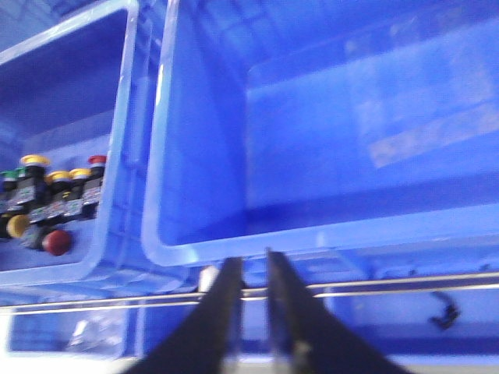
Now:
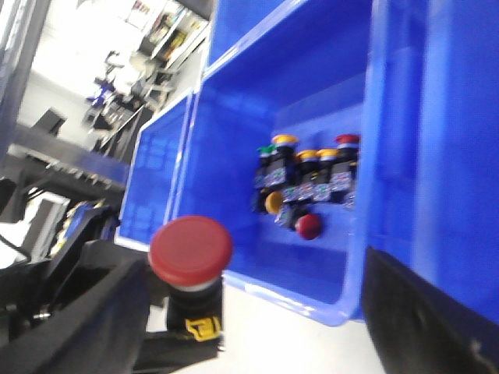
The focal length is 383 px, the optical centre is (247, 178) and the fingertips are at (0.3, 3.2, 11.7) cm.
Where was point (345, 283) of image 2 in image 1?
[93, 242]
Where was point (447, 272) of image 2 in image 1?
[166, 213]
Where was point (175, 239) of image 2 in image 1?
out of view
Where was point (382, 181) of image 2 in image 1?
[126, 168]
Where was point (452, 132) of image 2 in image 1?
[173, 127]
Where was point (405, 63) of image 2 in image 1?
[144, 87]
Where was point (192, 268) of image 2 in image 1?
out of view
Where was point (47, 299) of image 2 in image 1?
out of view
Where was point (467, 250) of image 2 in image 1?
[180, 202]
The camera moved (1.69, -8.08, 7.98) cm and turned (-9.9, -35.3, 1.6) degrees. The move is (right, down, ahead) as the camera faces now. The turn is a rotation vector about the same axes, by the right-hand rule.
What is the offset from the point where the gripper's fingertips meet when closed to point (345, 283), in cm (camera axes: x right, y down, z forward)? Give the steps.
In image 1: (93, 242)
Lens distortion: small
With the camera's turn undone = (93, 242) rotated by (9.9, 35.3, -1.6) degrees = (340, 173)
Parallax in y = 173 - 283 = -110 px
Pixels from centre = 173 - 178 = -5 px
Depth = (focal length · move down - pixels from centre · move ahead) / parallax = (383 · (-8.08) - (-5) · 7.98) / (-110) = (-3094.64 - (-39.9)) / (-110) = -3054.74 / (-110) = 27.8 cm
Right of the camera = (x - centre x) · depth / focal length = (345 - 247) · 27.8 / 383 = 7.1 cm
Down from the camera = (y - centre y) · depth / focal length = (283 - 178) · 27.8 / 383 = 7.6 cm
From the fingertips = (right, down, depth) - fingertips = (7.1, 7.6, 27.8) - (0.3, 3.2, 11.7) = (6.8, 4.4, 16.1) cm
Would the fingertips close on that exact spot? no
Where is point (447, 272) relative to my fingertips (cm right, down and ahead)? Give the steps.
In image 1: (166, 213)
Lens distortion: small
With the camera's turn undone = (166, 213) rotated by (9.9, 35.3, -1.6) degrees = (413, 143)
Parallax in y = 143 - 272 = -129 px
Pixels from centre = 143 - 178 = -35 px
Depth = (focal length · move down - pixels from centre · move ahead) / parallax = (383 · (-8.08) - (-35) · 7.98) / (-129) = (-3094.64 - (-279.3)) / (-129) = -2815.34 / (-129) = 21.8 cm
Right of the camera = (x - centre x) · depth / focal length = (447 - 247) · 21.8 / 383 = 11.4 cm
Down from the camera = (y - centre y) · depth / focal length = (272 - 178) · 21.8 / 383 = 5.4 cm
From the fingertips = (right, down, depth) - fingertips = (11.4, 5.4, 21.8) - (0.3, 3.2, 11.7) = (11.1, 2.2, 10.1) cm
Would the fingertips close on that exact spot? no
